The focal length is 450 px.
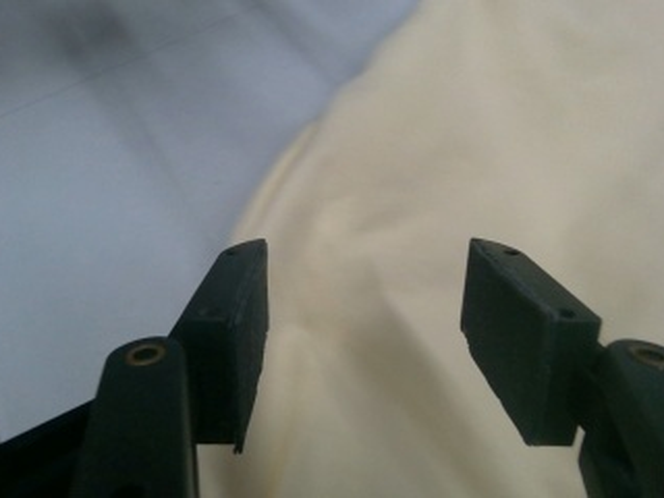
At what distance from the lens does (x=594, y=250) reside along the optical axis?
16.8 cm

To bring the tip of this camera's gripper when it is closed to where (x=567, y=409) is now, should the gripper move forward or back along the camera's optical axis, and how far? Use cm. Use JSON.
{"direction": "back", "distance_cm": 4.0}

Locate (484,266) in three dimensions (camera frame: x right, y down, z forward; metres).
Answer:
(0.031, 0.004, 0.093)

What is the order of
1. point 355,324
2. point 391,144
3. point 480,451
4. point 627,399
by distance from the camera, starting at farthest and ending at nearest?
point 391,144 > point 355,324 > point 480,451 > point 627,399

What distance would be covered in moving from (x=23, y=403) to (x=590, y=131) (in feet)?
0.81

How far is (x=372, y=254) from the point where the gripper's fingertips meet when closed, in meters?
0.07

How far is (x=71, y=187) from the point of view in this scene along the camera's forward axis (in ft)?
0.67

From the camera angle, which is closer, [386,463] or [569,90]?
[386,463]

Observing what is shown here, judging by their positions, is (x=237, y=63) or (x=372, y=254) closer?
(x=372, y=254)

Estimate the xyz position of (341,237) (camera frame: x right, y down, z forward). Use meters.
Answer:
(0.004, -0.005, 0.187)

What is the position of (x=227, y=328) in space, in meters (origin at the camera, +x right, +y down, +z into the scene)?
(-0.017, 0.013, 0.072)

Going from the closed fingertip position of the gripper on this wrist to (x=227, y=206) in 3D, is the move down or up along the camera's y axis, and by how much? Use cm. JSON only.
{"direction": "up", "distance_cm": 2.7}

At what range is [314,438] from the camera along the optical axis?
0.503 feet

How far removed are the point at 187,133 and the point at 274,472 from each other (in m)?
0.15

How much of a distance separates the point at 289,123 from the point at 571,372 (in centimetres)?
17.7

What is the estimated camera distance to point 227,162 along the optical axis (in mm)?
209

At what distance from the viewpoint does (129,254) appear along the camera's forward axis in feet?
0.61

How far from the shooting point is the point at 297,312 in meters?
0.17

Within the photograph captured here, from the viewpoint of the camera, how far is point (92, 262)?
186 mm

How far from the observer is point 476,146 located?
0.19 metres

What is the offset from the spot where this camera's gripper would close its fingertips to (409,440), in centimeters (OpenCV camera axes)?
(1.9, 5.5, 3.6)

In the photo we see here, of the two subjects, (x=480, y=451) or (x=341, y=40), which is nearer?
(x=480, y=451)

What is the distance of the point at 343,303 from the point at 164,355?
4.32 inches

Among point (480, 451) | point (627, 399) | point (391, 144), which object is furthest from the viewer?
point (391, 144)

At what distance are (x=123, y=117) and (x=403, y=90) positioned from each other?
0.14 meters

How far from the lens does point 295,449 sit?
152mm

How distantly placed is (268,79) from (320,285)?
0.392 feet
